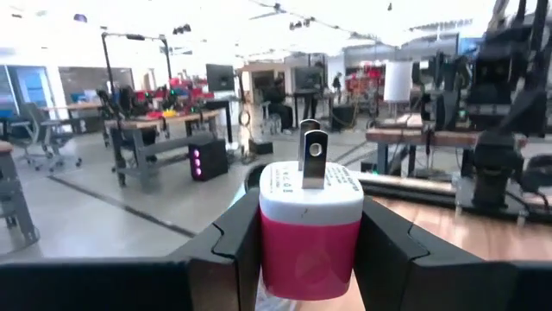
### Quick sanity check: the prongs near <311, 155> more than 0.6 feet out from the camera? Answer yes or no.
No

### Compare pixel <435, 228> with pixel <129, 203>: which one is closer to the camera?
Pixel <435, 228>

### Okay, how far behind pixel <57, 225> does pixel <185, 49> sit?
About 7.6 feet

### I'd like to know which is nearer the camera: pixel <205, 179> or pixel <219, 23>.
Pixel <205, 179>

### Could you estimate how far pixel <356, 224> is from the camera?
About 0.3 feet

### How far do you reckon the prongs near <311, 155> is from pixel <435, 228>?
About 2.0 feet

